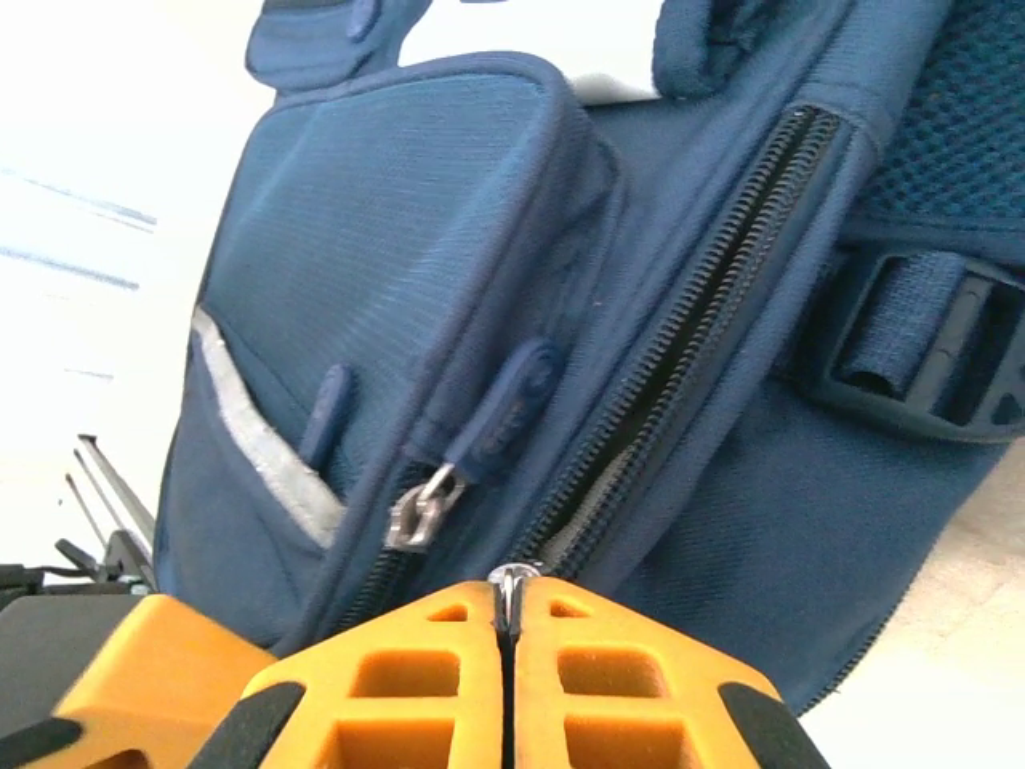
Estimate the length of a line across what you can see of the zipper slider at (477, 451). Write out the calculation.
True size ≈ 1.0 cm
Opposite edges: (457, 436), (501, 470)
Size in pixels = √((501 - 457)² + (470 - 436)²) = 56 px
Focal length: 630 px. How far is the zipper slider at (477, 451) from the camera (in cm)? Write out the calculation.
Distance from the camera = focal length × true size / size in pixels = 630 × 1.0 / 56 = 11.2 cm
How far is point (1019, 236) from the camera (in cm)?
11.2
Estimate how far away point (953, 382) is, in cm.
11.4
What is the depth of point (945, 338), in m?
0.114
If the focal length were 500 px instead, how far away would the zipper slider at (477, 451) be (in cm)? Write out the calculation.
Distance from the camera = focal length × true size / size in pixels = 500 × 1.0 / 56 = 8.9 cm
